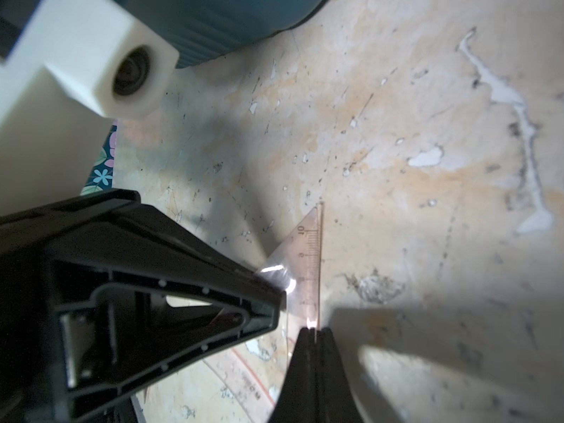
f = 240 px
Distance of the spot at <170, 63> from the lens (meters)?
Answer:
0.092 meters
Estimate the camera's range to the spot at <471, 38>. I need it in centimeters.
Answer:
6.3 centimeters
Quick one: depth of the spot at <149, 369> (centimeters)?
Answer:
9.7 centimeters
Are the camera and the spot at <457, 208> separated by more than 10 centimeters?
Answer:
nope
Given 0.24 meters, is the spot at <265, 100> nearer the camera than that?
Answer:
yep
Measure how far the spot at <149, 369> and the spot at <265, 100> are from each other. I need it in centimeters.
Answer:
12.8 centimeters
